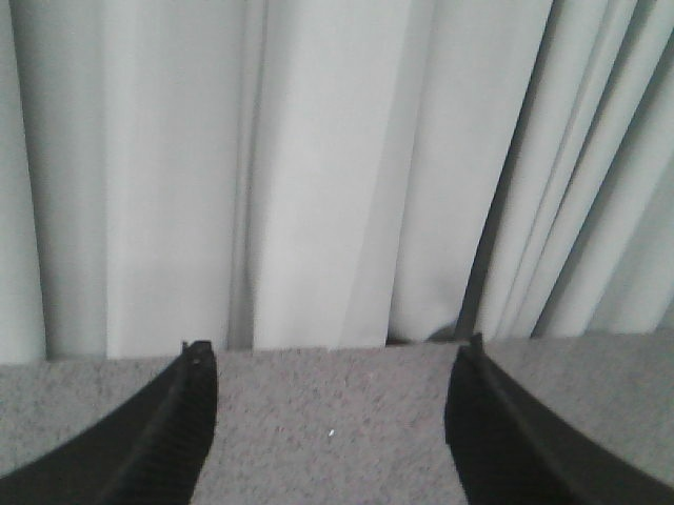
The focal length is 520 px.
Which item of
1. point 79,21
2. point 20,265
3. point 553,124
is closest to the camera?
point 79,21

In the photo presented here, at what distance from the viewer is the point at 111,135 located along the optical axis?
0.322m

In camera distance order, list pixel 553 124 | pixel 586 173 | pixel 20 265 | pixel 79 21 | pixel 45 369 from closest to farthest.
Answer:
pixel 79 21 < pixel 20 265 < pixel 45 369 < pixel 553 124 < pixel 586 173

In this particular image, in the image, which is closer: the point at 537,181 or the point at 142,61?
the point at 142,61

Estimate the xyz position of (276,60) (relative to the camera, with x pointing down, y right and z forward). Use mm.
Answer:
(-115, -41, 351)

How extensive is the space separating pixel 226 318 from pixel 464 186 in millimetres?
235

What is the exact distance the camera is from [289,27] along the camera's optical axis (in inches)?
13.34

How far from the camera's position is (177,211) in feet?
1.179

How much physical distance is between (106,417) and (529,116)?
43.5 centimetres

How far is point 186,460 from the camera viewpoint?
0.089 m

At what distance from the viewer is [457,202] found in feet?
1.531

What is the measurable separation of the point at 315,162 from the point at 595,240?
326 mm

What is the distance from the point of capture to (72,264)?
1.226 ft

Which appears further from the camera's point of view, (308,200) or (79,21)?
(308,200)

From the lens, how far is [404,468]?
1.193ft

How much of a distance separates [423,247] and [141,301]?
24.9 cm

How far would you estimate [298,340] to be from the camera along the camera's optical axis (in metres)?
0.456

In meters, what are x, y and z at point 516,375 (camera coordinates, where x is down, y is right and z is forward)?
(0.136, 0.169, 0.493)

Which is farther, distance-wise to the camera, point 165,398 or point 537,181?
point 537,181

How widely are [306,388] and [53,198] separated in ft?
0.760

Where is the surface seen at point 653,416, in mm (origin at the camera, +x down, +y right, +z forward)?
(168, 287, 476)

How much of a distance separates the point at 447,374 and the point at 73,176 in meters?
0.342

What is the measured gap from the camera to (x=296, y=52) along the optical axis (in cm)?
34.3
